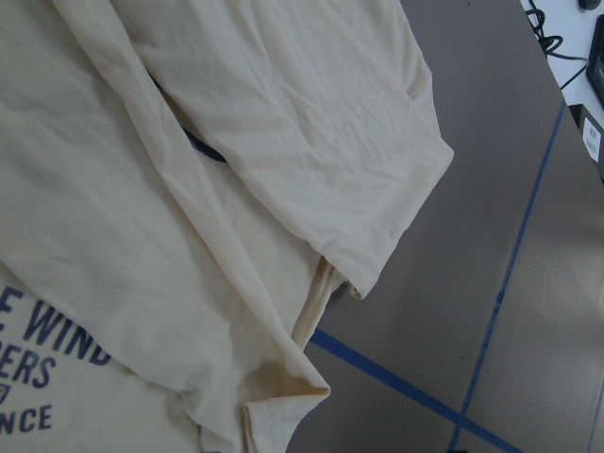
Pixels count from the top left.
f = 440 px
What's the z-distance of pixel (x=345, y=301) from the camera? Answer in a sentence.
I'd say 31.0 centimeters.

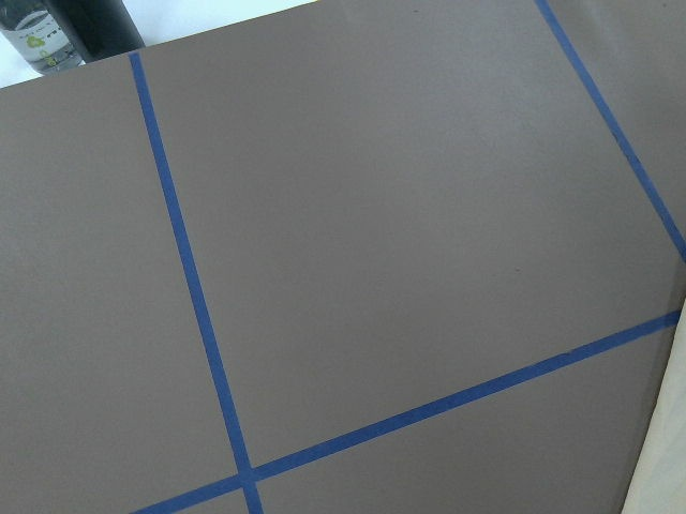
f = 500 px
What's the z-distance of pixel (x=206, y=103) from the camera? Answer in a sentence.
I'd say 46.4 centimeters.

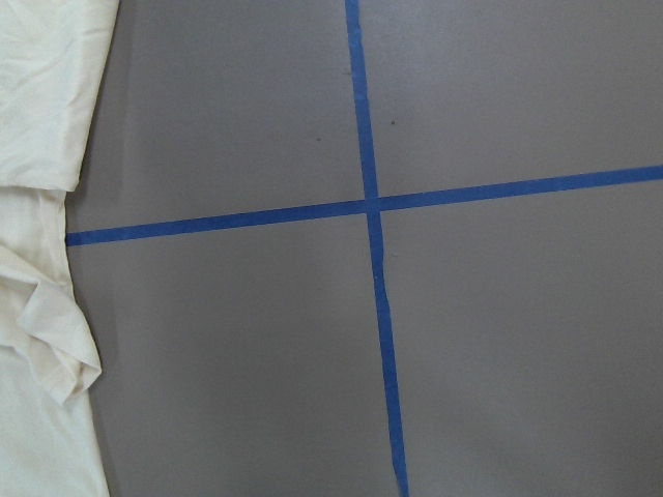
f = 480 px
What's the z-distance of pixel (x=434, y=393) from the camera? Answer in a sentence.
I'd say 34.8 centimeters.

